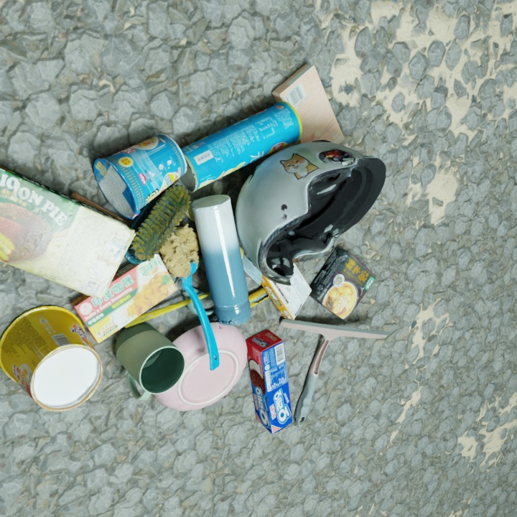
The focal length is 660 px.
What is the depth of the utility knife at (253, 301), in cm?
120.1
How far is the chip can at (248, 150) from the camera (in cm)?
104.9
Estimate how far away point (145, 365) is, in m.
1.033
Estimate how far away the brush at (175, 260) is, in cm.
106.8
